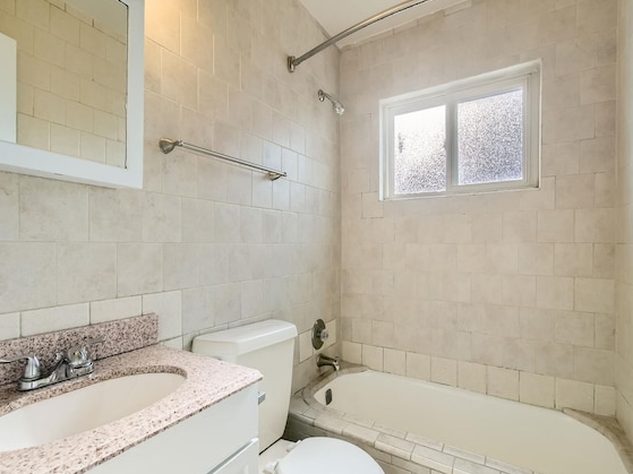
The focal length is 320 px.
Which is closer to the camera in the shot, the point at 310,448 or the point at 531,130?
the point at 310,448

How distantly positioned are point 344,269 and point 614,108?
5.63ft

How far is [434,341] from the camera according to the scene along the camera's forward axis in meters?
2.06

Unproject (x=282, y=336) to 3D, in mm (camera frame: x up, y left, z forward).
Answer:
(-450, 154, 1441)

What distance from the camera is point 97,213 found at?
1.02 m

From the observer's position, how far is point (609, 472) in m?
1.42

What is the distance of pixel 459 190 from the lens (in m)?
2.09

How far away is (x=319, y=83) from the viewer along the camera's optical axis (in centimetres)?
220

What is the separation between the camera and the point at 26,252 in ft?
2.85

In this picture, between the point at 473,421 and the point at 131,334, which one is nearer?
the point at 131,334

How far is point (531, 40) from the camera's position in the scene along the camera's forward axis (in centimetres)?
185

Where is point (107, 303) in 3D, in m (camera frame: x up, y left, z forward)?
(-0.22, 0.68, 1.04)

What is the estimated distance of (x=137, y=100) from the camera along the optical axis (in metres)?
1.06

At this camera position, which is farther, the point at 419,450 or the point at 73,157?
the point at 419,450

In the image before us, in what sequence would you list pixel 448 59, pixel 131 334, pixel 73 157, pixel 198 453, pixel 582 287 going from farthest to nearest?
pixel 448 59 > pixel 582 287 > pixel 131 334 > pixel 73 157 > pixel 198 453

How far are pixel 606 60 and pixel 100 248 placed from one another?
7.95 ft

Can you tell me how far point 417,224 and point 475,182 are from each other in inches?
16.9

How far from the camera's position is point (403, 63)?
2.20 m

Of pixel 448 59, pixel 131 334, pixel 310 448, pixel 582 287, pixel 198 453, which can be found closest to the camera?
pixel 198 453

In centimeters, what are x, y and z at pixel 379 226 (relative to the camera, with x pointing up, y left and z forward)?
(7, -44, 226)

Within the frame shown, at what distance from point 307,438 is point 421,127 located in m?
2.02

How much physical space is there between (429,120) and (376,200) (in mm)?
642

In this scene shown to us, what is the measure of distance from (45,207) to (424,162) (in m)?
2.05
